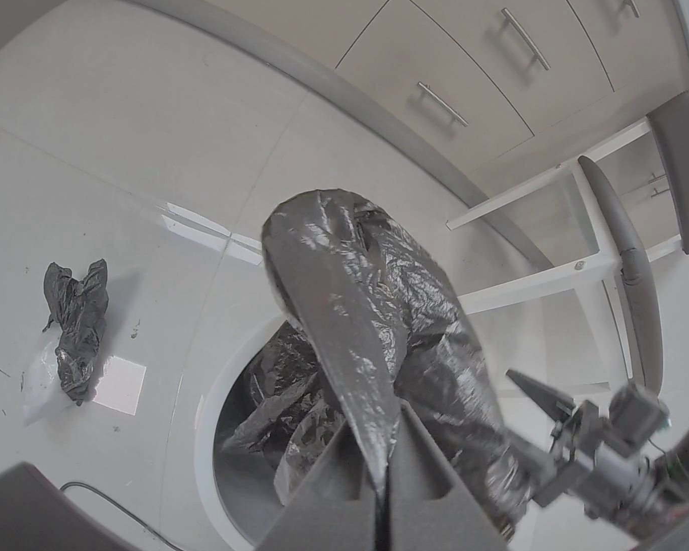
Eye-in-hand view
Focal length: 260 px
Which lies at the greater depth: pixel (x=179, y=279) or pixel (x=475, y=122)?

Pixel (x=475, y=122).

Which lies at the greater depth: pixel (x=178, y=334) or pixel (x=455, y=179)?

Pixel (x=455, y=179).

Which lies at the greater depth: pixel (x=230, y=338) or pixel (x=522, y=162)?

Pixel (x=522, y=162).

